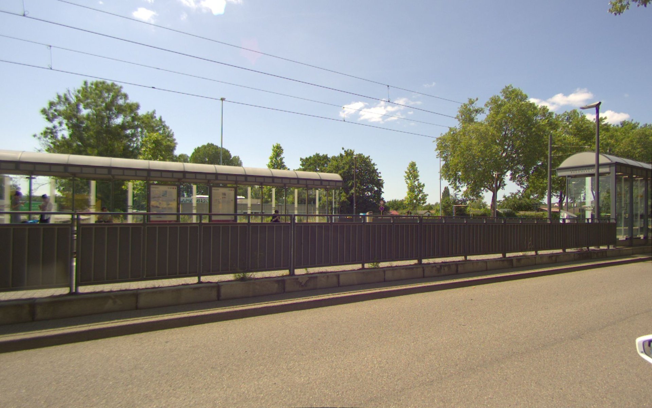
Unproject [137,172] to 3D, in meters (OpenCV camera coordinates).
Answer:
(-7.92, -1.35, 13.85)

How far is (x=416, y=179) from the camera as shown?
1820 inches

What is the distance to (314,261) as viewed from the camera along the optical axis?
5641 mm

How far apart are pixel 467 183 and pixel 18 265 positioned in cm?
4949

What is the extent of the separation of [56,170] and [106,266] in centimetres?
1132

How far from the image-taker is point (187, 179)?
54.0 feet

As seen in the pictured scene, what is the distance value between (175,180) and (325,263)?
12.9 meters

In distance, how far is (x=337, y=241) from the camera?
5.93 meters

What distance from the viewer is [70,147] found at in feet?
128

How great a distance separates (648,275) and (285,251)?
917 centimetres

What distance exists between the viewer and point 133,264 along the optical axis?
4297mm

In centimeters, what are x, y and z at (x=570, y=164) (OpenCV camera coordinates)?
(906, -150, 1253)

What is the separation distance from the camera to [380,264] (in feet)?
22.0

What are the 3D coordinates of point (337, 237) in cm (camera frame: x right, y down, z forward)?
(16, 52, 592)

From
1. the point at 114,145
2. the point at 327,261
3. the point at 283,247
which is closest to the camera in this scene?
the point at 283,247

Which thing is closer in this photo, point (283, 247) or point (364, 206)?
point (283, 247)

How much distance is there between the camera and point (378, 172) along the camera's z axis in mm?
74925

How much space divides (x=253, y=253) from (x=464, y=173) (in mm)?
48743

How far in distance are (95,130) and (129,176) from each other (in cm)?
3100

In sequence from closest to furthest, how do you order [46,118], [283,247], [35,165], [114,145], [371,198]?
[283,247], [35,165], [46,118], [114,145], [371,198]

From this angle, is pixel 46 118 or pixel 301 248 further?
pixel 46 118

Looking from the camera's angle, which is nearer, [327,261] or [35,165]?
[327,261]

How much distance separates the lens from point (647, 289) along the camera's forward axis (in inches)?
266
